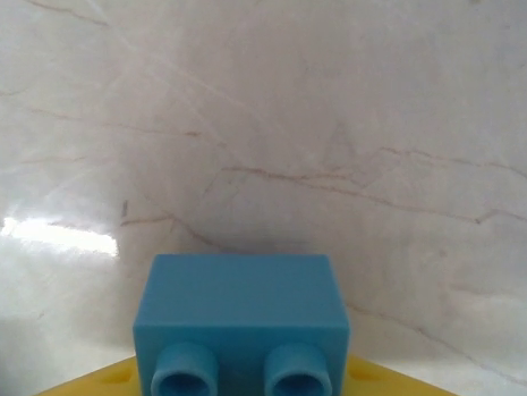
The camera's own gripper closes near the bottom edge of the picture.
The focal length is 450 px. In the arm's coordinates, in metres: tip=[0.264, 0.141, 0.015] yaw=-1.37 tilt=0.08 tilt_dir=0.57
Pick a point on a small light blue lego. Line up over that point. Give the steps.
Small light blue lego: pixel (241, 300)
Where the gripper would land: (239, 378)
Offset right in the picture ≈ 0.000 m
Offset up in the picture ≈ 0.027 m
Picture right, in the arm's axes = (cos(yaw), sin(yaw)) = (cos(-1.37), sin(-1.37)) = (0.199, -0.980)
Picture up, in the arm's axes = (-sin(yaw), cos(yaw)) = (0.980, 0.199)
Move = offset right · picture right + offset up · picture up = 0.000 · (0.199, -0.980) + 0.027 · (0.980, 0.199) = (0.026, 0.005) m
Target = tip + move = (0.264, 0.141) + (0.026, 0.005) = (0.290, 0.146) m
Distance to move = √(0.026² + 0.005²) = 0.026 m
Already lined up (within 0.02 m)? 0.026 ≥ 0.02, so no
